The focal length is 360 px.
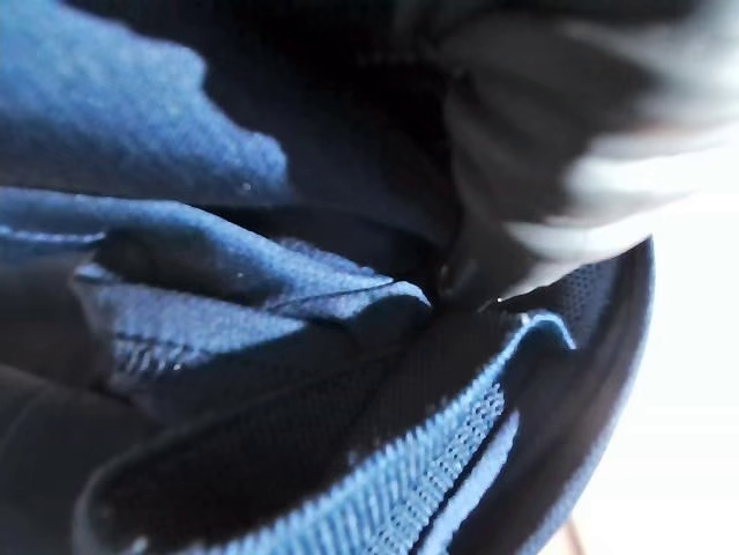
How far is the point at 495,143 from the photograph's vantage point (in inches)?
2.32

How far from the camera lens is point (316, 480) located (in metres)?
0.057

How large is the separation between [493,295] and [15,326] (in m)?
0.108

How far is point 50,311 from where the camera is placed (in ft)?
0.262

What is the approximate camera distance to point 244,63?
0.211 ft

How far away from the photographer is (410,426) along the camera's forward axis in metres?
0.059

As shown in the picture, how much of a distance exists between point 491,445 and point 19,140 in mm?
104

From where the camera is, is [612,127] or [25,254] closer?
[612,127]

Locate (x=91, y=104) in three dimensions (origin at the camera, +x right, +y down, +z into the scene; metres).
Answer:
(-0.048, -0.033, 0.061)

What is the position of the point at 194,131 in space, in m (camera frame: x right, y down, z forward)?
(-0.033, -0.030, 0.065)

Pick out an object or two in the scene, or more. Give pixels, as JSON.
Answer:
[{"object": "blue cloth", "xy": [173, 175]}]

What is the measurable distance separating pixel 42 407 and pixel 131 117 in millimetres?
67

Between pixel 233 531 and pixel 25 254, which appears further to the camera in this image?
pixel 25 254

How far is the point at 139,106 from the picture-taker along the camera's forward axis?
6.3 cm

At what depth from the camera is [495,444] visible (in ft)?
0.239

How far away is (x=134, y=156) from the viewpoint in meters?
0.065
